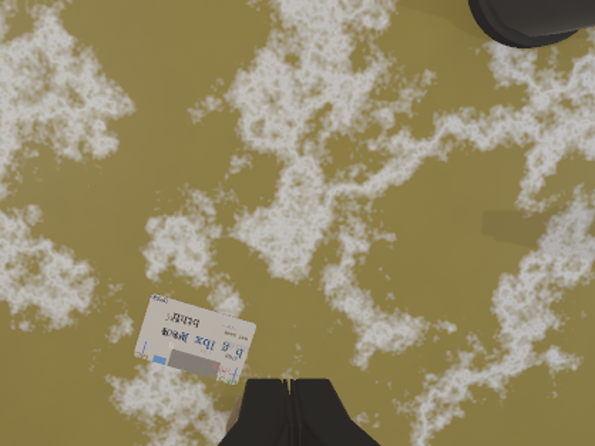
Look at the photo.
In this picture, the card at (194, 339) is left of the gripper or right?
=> Left
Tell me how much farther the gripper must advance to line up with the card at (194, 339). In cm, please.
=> 29.8 cm
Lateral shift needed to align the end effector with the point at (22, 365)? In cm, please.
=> Left 18.6 cm
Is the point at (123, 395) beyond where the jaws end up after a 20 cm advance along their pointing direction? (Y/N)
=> Y
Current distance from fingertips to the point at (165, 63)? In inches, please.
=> 12.7 in
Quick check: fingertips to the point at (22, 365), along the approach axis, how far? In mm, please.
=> 295 mm
